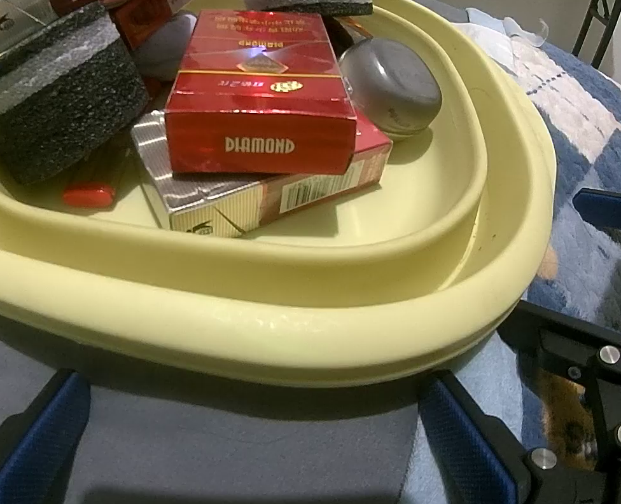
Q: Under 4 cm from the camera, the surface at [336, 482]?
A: No
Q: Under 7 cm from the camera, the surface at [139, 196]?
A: No
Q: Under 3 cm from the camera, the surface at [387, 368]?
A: No
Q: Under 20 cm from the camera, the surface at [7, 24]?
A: Yes
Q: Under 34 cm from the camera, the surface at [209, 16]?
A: Yes
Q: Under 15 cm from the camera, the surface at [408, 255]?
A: Yes
